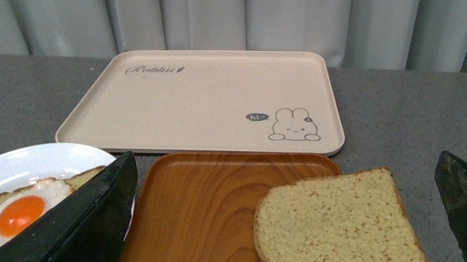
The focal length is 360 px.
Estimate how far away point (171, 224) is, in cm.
36.7
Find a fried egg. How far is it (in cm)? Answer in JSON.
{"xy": [25, 206], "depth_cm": 32.2}
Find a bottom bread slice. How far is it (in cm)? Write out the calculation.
Pixel: (335, 233)
Edge pixels: (255, 249), (410, 225)
Span in the image = √((410 - 255)² + (249 - 225)²) = 157 px
Physical span ≈ 14.0 cm
Depth = focal length × physical span / span in the image = 360 × 14.0 / 157 = 32.1 cm
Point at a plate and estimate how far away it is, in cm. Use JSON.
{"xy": [10, 170], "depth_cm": 40.9}
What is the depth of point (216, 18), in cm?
62.2
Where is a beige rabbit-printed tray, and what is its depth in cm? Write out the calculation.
Pixel: (156, 101)
Edge pixels: (81, 100), (335, 103)
Span in the image = √((335 - 81)² + (103 - 100)²) = 254 px
Physical span ≈ 37.8 cm
Depth = focal length × physical span / span in the image = 360 × 37.8 / 254 = 53.6 cm
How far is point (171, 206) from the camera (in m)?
0.387
